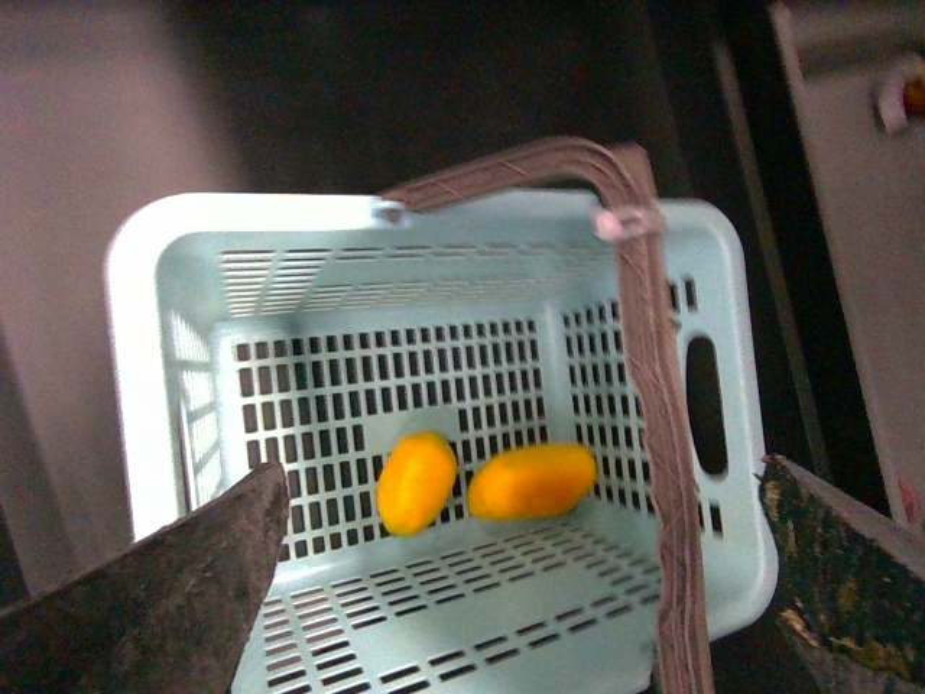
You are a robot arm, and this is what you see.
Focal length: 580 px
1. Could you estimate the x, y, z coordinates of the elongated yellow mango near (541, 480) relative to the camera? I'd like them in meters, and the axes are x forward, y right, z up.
(0.486, 0.067, -0.106)
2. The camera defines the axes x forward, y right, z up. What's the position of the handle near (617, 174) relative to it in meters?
(0.231, 0.063, 0.073)
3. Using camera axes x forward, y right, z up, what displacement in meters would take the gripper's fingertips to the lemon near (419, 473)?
(0.338, -0.042, -0.072)
